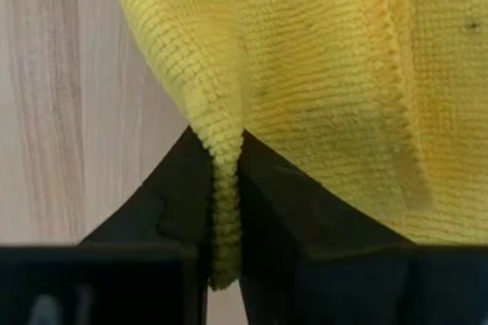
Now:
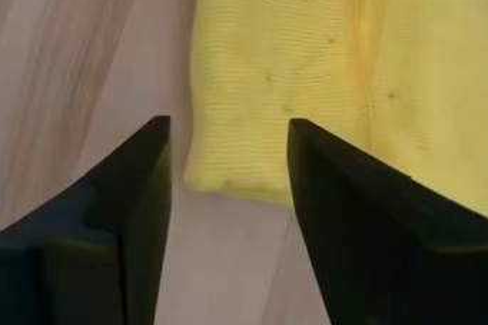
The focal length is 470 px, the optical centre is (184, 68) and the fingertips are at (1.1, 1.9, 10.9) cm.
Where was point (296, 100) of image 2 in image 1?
[284, 79]
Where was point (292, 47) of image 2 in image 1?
out of view
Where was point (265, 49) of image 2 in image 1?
out of view
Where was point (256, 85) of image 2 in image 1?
[227, 61]
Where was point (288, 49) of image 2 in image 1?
out of view
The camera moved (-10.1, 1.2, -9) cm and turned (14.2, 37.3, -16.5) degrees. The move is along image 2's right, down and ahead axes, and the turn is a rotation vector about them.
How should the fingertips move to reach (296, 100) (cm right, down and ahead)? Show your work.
Match in image 1: (284, 79)
Lens distortion: small
With the camera's turn undone = (284, 79) rotated by (-14.2, -37.3, 16.5) degrees = (-66, 191)
Shift in x = -66 - 296 = -362 px
Pixels from centre = -66 - 184 = -250 px
Depth = (focal length × move right - pixels from centre × move ahead) / shift = (470 × (-10.1) - (-250) × (-9)) / (-362) = (-4747 - 2250) / (-362) = -6997 / (-362) = 19.3 cm
Right of the camera = (x - centre x) × depth / focal length = (296 - 184) × 19.3 / 470 = 4.6 cm
Down from the camera = (y - centre y) × depth / focal length = (100 - 68) × 19.3 / 470 = 1.3 cm
From the fingertips = (right, down, depth) - fingertips = (4.6, 1.3, 19.3) - (1.1, 1.9, 10.9) = (3.5, -0.6, 8.4) cm
Between the fingers? no
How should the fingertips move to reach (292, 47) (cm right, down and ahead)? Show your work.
Match in image 1: out of view, so can't triangulate
Depth ≈ 19.7 cm
Right of the camera = (x - centre x) × depth / focal length = (292 - 184) × 19.7 / 470 = 4.5 cm
Down from the camera = (y - centre y) × depth / focal length = (47 - 68) × 19.7 / 470 = -0.9 cm
From the fingertips = (right, down, depth) - fingertips = (4.5, -0.9, 19.7) - (1.1, 1.9, 10.9) = (3.4, -2.8, 8.8) cm
Between the fingers? no
